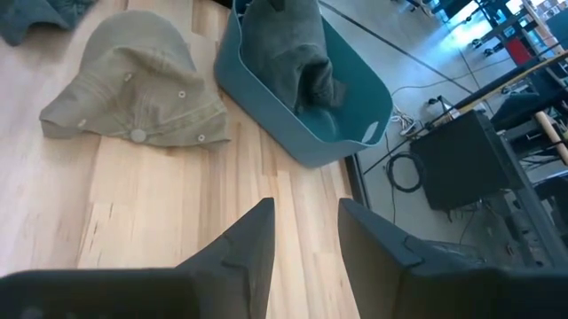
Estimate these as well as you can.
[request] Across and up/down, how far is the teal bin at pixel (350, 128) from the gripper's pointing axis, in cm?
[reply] 11.1 centimeters to the right; 7.1 centimeters down
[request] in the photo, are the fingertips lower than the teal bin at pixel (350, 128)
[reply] yes
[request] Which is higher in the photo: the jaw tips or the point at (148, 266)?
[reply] the jaw tips
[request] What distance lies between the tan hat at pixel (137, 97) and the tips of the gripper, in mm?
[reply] 283 millimeters
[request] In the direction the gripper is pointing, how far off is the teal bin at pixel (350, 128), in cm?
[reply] 41.1 centimeters
